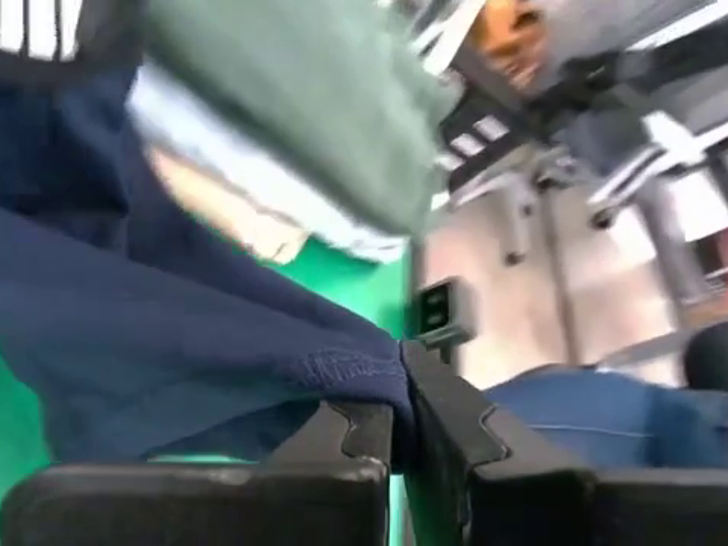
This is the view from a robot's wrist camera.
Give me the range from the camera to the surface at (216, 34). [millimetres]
270 millimetres
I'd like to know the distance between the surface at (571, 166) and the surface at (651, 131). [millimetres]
286 millimetres
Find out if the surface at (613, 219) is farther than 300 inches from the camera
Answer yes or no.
no
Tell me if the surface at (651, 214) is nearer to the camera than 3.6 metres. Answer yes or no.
yes
